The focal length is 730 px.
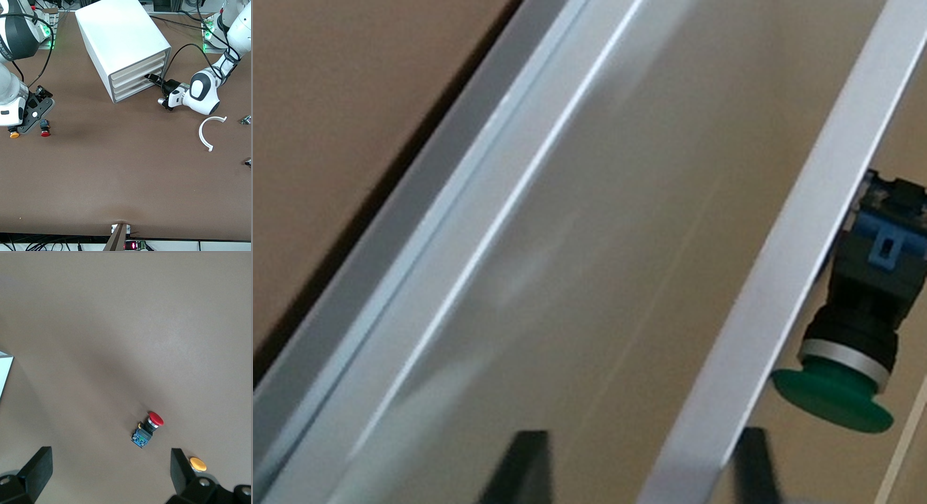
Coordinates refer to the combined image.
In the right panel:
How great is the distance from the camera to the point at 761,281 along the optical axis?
0.141 metres

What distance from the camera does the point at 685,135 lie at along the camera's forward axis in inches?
9.02

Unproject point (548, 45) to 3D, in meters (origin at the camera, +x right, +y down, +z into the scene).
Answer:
(-0.009, -0.047, 0.167)

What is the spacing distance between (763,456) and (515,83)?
95 millimetres

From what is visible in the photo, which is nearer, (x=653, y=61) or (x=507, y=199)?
(x=507, y=199)

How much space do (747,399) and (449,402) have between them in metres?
0.074

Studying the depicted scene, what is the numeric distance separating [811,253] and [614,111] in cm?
6.7

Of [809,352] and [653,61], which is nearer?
[653,61]

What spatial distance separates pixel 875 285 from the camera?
0.210 m

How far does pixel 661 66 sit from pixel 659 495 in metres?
0.112

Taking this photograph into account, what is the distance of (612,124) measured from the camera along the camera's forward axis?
18.5cm

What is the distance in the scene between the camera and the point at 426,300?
0.513 ft

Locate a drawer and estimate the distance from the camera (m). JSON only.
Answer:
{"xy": [834, 169], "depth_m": 0.144}

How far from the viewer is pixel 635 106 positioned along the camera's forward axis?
19.2 cm

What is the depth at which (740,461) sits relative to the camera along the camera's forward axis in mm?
142

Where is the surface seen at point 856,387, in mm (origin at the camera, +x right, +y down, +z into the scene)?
(79, 40, 210)

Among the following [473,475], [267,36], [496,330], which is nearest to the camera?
[267,36]

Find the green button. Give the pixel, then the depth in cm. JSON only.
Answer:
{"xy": [862, 321], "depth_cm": 21.3}

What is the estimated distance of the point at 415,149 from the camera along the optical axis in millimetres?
172
